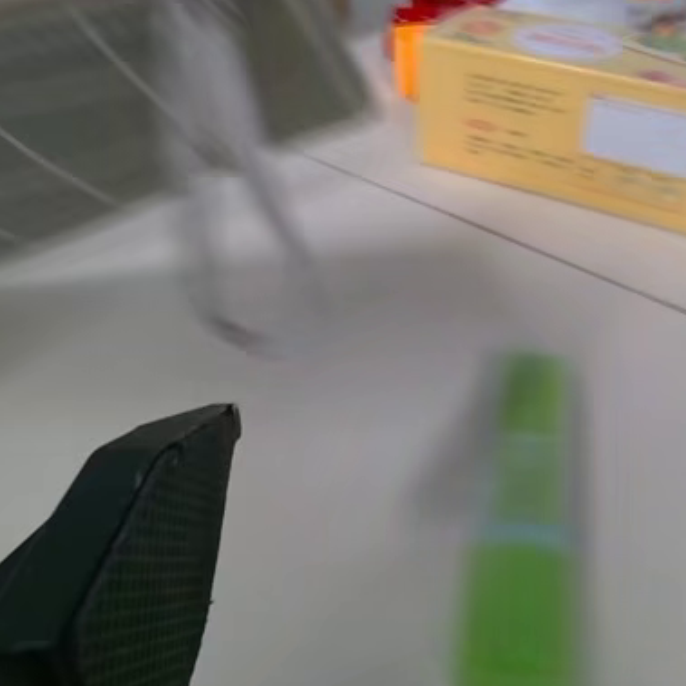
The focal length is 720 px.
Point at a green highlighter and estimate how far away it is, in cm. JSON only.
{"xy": [518, 628], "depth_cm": 15.8}
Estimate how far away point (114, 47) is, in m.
0.17
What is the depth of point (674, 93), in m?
0.27
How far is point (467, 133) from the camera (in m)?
0.33
